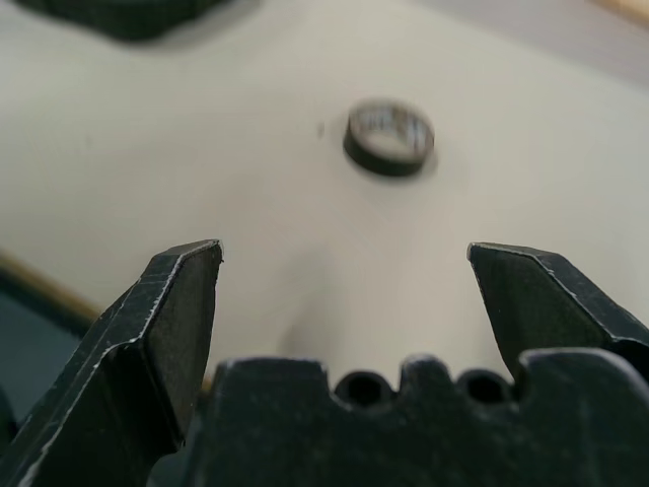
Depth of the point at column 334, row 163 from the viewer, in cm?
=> approximately 23.4 cm
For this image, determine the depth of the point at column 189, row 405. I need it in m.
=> approximately 0.071 m
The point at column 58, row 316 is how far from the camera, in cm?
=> approximately 15.4 cm
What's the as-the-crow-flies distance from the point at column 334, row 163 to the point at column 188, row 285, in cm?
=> approximately 17.2 cm
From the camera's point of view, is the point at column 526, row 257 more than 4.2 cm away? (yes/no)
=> yes
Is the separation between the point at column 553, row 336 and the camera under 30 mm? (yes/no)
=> no
